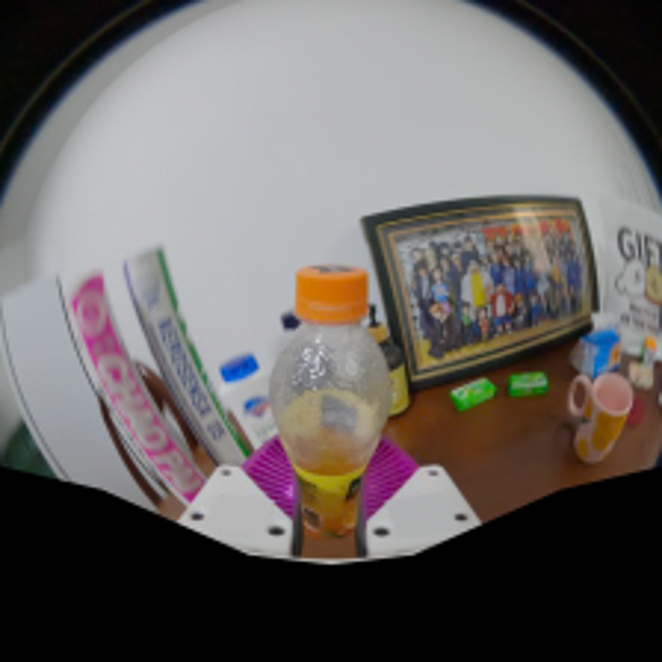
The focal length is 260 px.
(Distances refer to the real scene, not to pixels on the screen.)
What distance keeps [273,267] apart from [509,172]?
617 mm

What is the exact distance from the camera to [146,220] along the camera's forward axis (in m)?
0.530

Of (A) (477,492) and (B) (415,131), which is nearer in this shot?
(A) (477,492)

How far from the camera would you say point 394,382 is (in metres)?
0.415

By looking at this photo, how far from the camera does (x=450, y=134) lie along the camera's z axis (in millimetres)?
405

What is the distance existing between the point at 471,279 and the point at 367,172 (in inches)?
11.92

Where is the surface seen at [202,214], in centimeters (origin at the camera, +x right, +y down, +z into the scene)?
(-31.3, -27.8, 51.9)

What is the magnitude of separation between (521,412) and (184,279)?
2.578ft

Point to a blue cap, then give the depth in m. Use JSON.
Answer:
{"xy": [240, 367], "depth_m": 0.328}

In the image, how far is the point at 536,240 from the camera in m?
0.406

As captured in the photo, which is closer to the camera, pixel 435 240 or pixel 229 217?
pixel 435 240

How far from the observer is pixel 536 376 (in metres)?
0.360

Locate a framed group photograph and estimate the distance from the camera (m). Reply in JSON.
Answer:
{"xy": [483, 288], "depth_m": 0.446}

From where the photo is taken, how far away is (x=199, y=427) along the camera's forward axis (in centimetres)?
31.8

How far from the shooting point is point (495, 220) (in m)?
0.417

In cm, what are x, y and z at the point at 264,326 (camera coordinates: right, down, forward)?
(-16.0, -0.7, 59.4)

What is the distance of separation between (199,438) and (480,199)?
0.650m

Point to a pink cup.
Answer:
(604, 412)

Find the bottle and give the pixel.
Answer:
(329,400)

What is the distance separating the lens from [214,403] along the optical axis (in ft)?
1.104

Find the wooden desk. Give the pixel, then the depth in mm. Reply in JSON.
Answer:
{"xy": [503, 444], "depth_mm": 292}

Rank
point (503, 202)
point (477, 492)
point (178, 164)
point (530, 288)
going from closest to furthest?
point (477, 492) < point (503, 202) < point (530, 288) < point (178, 164)
